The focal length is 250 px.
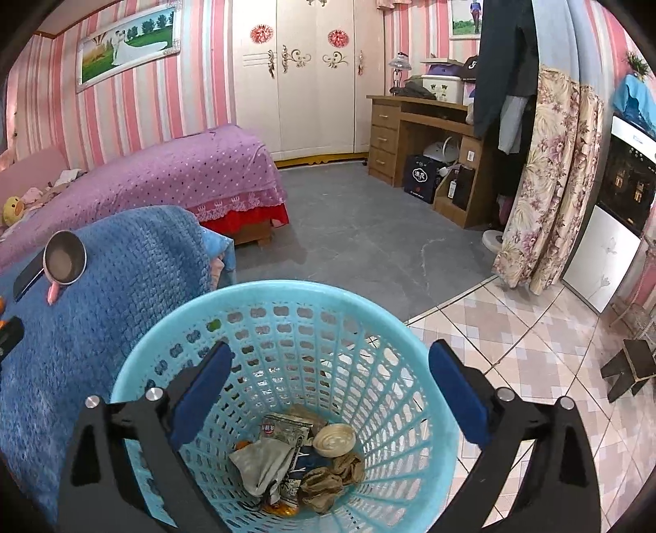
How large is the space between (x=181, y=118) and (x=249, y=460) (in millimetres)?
3016

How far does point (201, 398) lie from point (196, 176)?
994 mm

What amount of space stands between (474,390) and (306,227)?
4.336 ft

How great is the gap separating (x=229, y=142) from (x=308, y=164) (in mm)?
1549

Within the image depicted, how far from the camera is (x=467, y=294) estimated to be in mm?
928

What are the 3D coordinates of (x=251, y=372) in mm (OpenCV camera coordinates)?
(-92, 123, 274)

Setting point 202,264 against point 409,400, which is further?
point 202,264

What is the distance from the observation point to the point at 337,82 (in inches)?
78.75

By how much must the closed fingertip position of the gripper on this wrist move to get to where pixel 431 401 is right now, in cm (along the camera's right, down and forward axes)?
(6.8, 5.2, 1.4)

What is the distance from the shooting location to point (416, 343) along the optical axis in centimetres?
17.1

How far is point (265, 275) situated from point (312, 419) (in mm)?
791

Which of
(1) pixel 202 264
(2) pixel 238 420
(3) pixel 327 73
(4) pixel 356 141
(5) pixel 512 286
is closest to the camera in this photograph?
(2) pixel 238 420

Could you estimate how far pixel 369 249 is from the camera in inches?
46.68

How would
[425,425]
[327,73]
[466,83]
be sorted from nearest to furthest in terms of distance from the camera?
1. [425,425]
2. [466,83]
3. [327,73]

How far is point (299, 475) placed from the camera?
215 millimetres

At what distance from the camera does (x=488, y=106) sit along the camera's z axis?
2.696 ft

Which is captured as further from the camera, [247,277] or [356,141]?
[356,141]

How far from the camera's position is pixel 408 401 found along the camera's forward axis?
17.6 centimetres

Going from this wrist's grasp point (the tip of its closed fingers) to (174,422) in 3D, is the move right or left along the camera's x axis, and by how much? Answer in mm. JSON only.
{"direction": "left", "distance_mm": 48}

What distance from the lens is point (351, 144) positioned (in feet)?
8.104

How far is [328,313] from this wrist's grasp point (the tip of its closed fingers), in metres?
0.097

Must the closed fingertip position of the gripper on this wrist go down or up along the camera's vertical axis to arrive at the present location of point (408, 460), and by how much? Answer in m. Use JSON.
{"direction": "down", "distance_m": 0.111}

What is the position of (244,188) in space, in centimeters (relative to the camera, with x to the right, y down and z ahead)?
(-34.3, -32.7, 94.6)

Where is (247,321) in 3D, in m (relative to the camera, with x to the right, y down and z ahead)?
(-0.081, 0.051, 0.237)

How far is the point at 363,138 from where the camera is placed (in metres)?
2.466

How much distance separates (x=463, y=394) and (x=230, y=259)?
0.598 m

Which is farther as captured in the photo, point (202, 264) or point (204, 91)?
point (204, 91)
